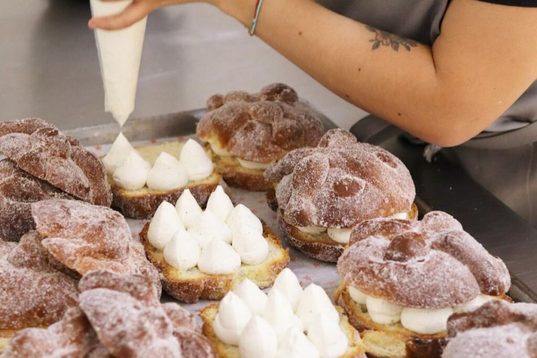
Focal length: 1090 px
- Width of the cream-filled pastry near <337, 192> greater than 6 cm?
= yes
- What's the biggest dimension of the round bread loaf near <421, 263>, in cm? Just the number.
= 11.9
- What's the distance to the round bread loaf near <421, 263> from the camera position, in cm? Just the number.
= 78.0
